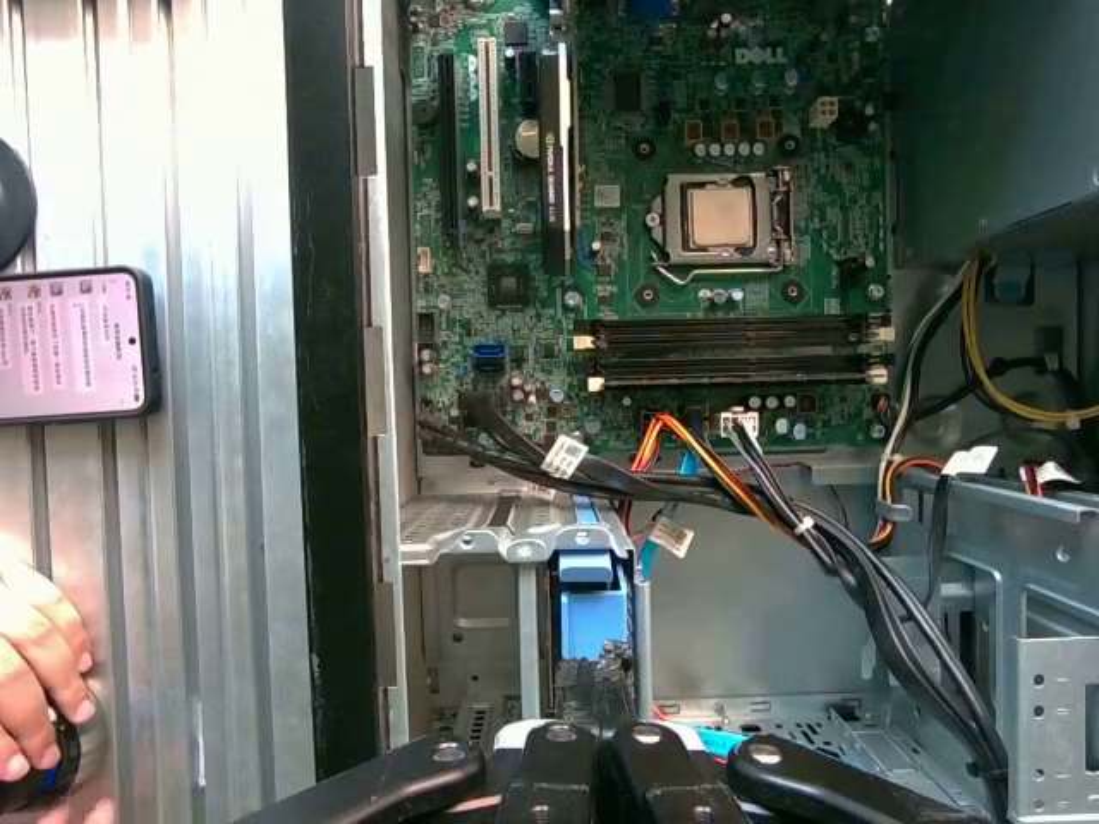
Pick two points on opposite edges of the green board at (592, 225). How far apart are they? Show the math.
Actual size ≈ 24.3 cm
Edges: (414, 225), (885, 225)
Apparent size = 885 - 414 = 471 px
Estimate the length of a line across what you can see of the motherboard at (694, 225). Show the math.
Actual size ≈ 24.4 cm
Edges: (412, 225), (885, 225)
Apparent size = 885 - 412 = 473 px
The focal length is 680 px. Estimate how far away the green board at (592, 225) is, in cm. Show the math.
Distance = focal length × actual size / apparent size = 680 × 24.3 / 471 = 35.1 cm
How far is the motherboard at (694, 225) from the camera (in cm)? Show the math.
Distance = focal length × actual size / apparent size = 680 × 24.4 / 473 = 35.1 cm
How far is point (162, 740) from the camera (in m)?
0.377
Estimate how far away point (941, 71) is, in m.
0.313
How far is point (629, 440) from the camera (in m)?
0.351
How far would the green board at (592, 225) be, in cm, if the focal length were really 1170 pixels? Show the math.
Distance = focal length × actual size / apparent size = 1170 × 24.3 / 471 = 60.4 cm
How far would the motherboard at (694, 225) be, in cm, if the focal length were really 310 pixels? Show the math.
Distance = focal length × actual size / apparent size = 310 × 24.4 / 473 = 16.0 cm
